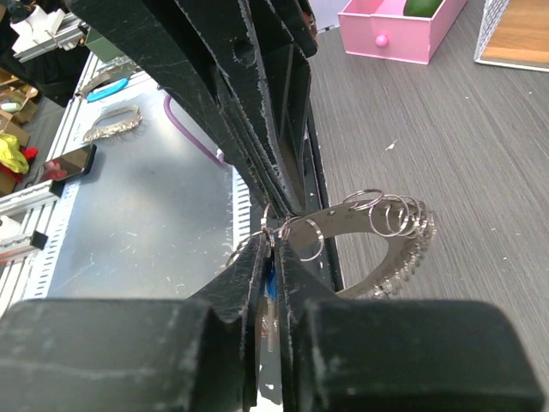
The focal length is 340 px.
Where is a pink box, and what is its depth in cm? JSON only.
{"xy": [376, 30], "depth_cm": 52.3}
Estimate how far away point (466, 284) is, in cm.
35.1
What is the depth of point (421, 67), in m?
0.52
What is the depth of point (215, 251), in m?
0.47
